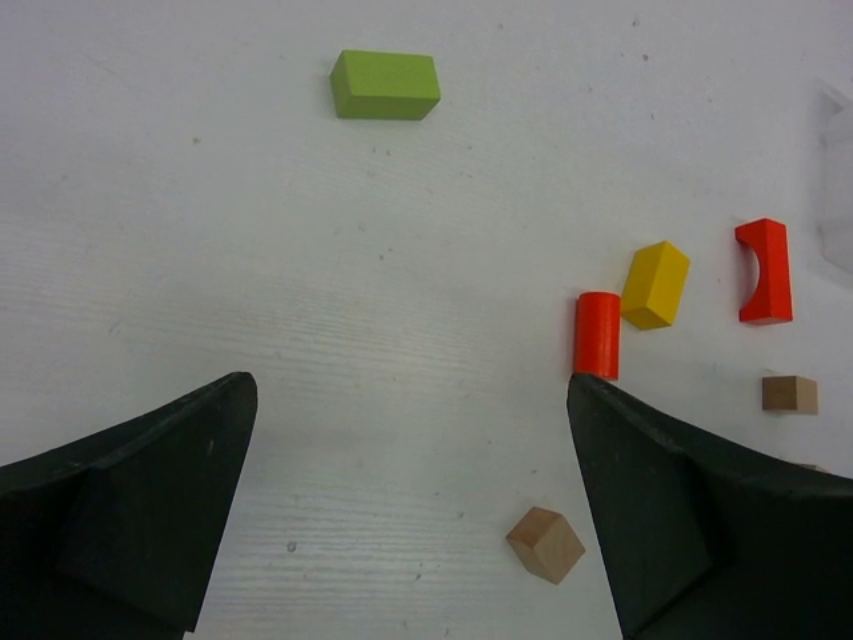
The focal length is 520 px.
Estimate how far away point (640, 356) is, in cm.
33.4
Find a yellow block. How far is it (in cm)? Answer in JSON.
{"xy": [656, 283], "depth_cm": 31.1}
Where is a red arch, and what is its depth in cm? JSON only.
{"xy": [764, 272], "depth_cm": 37.4}
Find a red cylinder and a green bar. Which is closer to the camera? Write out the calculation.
Red cylinder: at (596, 334), depth: about 29.6 cm
Green bar: at (384, 84), depth: about 25.2 cm
Comparison: 25.2 < 29.6
Closer: green bar
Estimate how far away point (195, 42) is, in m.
0.237
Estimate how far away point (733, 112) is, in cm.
41.6
